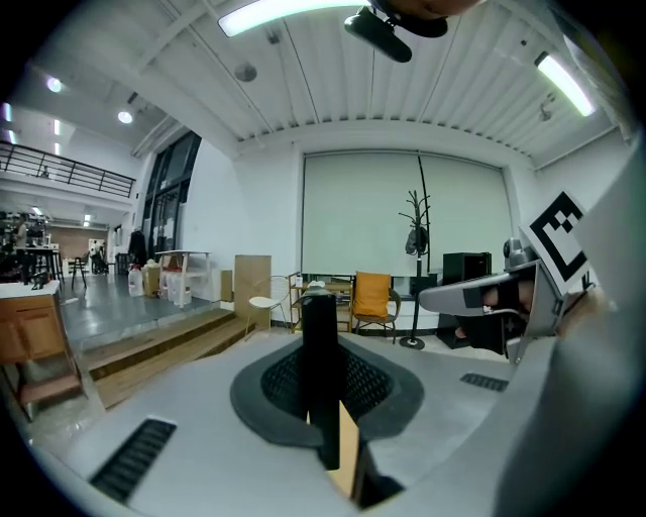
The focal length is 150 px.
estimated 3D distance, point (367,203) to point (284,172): 4.3 ft
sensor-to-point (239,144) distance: 6.8 ft
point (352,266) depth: 6.6 ft
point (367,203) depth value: 6.5 ft
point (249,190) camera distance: 7.0 ft
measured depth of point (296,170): 6.6 ft
